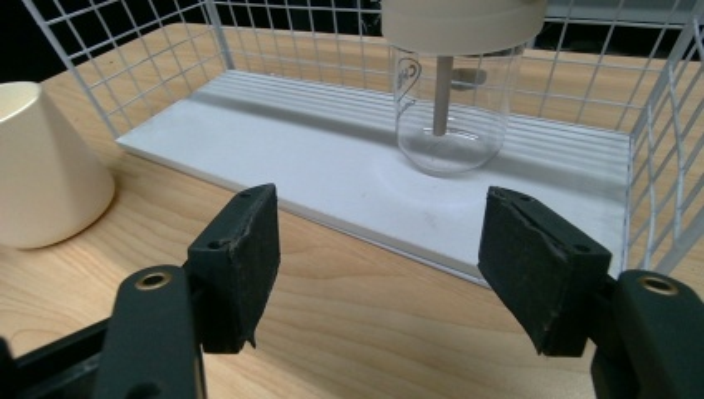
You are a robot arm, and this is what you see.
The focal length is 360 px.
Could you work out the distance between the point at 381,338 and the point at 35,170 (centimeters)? ~24.2 cm
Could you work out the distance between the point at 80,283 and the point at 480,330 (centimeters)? ~24.5 cm
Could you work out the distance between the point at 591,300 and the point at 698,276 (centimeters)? ~17.5 cm
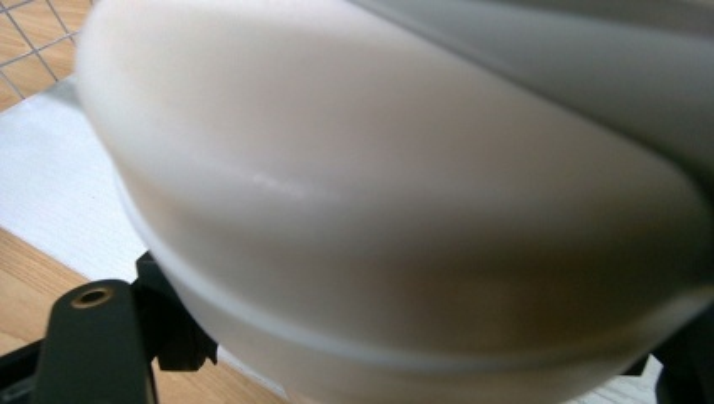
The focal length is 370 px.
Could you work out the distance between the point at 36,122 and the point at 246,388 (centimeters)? ~22.0 cm
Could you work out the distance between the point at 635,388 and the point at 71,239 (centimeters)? ~22.0 cm
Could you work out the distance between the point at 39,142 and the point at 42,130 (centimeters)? ~1.2 cm
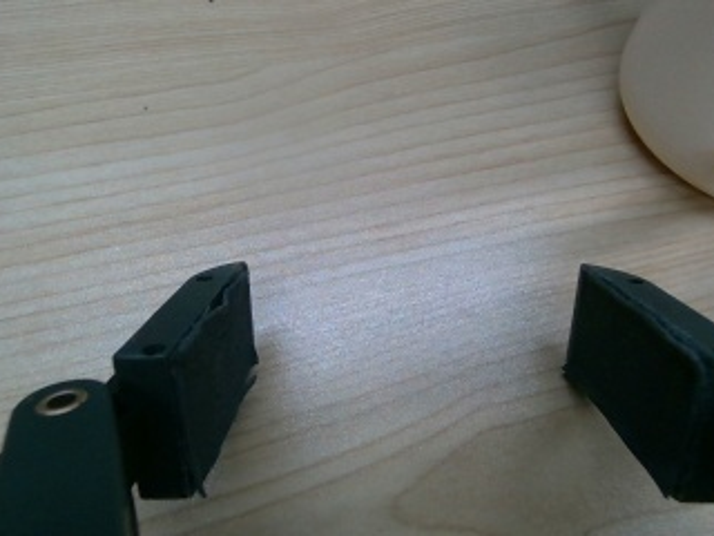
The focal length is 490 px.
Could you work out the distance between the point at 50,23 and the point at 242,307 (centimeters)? ~14.8 cm
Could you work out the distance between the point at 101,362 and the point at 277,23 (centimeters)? ~12.2 cm
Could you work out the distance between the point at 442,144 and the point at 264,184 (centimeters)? ~5.1 cm
